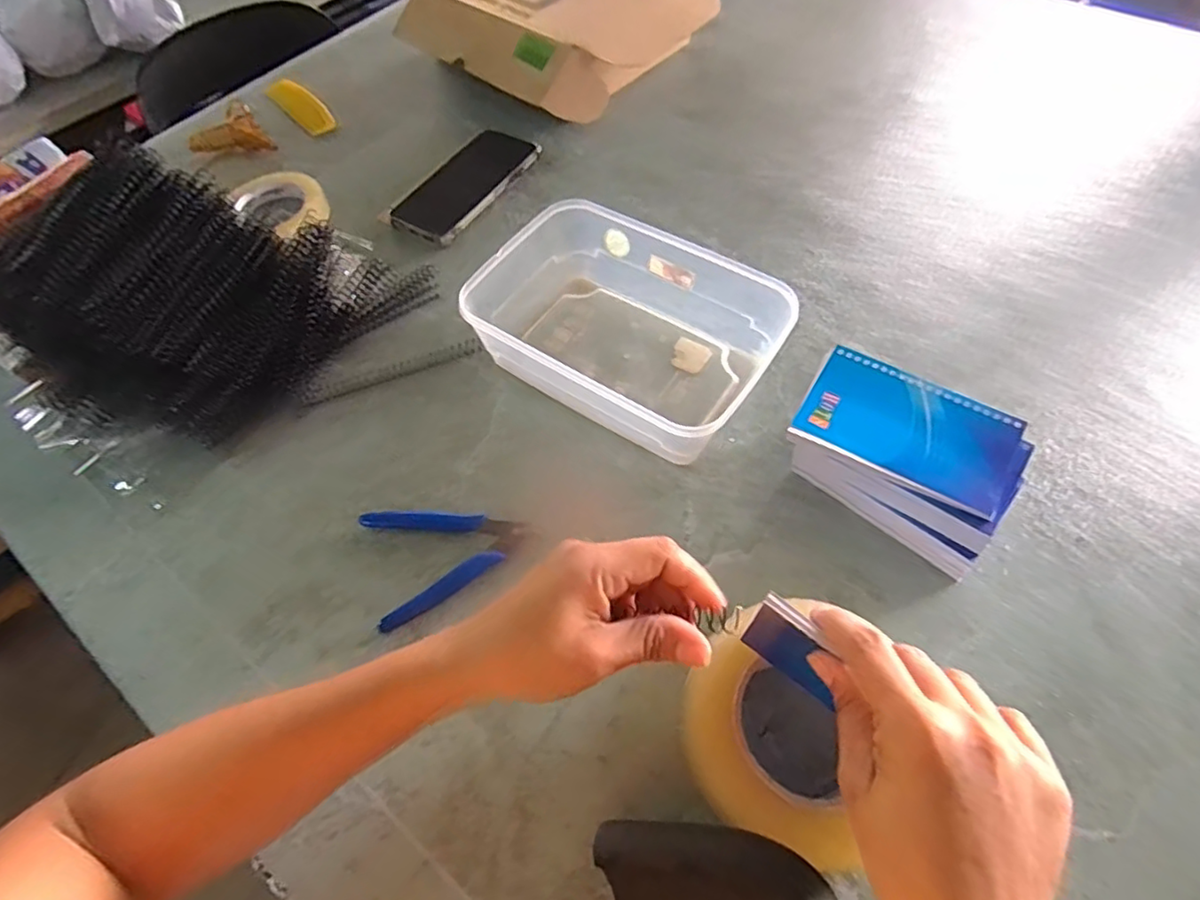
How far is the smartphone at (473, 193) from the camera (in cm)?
62.4
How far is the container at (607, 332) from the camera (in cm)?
48.3
